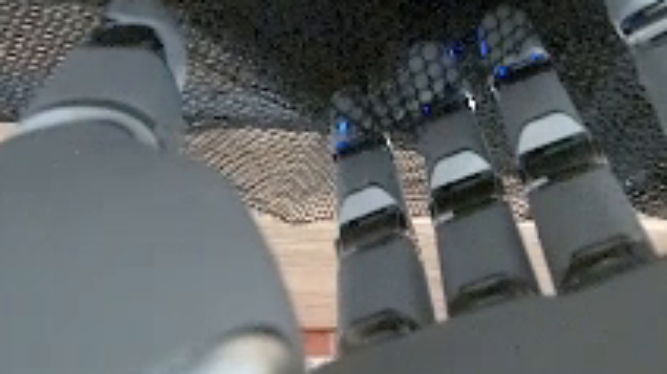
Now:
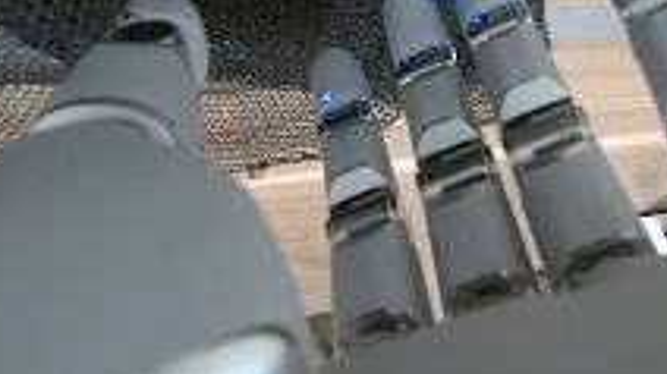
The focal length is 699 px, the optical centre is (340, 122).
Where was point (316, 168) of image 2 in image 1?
hidden
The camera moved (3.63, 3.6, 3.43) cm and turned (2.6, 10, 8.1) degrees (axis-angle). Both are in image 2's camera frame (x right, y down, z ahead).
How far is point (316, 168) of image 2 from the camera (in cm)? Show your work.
In image 1: hidden, so can't triangulate
Estimated depth ~ 35.5 cm
